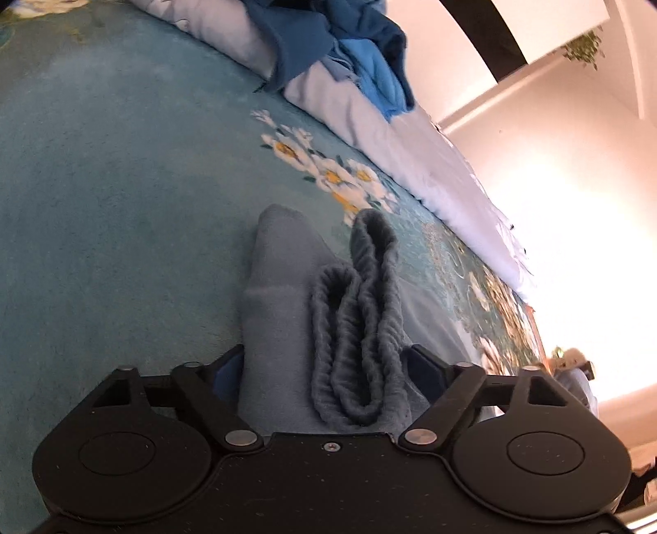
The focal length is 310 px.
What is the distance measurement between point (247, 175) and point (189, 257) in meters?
0.096

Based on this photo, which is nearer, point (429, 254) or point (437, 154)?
point (429, 254)

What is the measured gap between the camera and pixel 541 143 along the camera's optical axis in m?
2.239

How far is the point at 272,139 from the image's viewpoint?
27.4 centimetres

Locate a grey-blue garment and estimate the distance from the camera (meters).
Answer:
[283,304], 0.151 meters

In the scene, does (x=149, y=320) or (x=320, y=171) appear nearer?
(x=149, y=320)

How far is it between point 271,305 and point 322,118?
29.8 cm

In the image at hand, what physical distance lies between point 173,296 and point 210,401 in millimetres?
79

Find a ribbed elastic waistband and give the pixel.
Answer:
(361, 325)

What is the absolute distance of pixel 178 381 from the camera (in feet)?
0.262

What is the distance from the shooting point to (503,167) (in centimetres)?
253.1

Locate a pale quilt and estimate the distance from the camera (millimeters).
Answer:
(403, 140), 461 millimeters

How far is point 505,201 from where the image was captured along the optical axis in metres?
2.429

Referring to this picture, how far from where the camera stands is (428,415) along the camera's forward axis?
0.067 m

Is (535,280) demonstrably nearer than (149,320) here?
No

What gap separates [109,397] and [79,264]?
69 mm

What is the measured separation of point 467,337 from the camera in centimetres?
38.1

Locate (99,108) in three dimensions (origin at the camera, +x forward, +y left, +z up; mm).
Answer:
(134, 154, 108)

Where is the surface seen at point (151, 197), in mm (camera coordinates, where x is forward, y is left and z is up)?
(146, 102, 42)

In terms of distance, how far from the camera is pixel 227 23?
233 millimetres

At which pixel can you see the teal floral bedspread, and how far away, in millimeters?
(122, 197), 131 millimeters
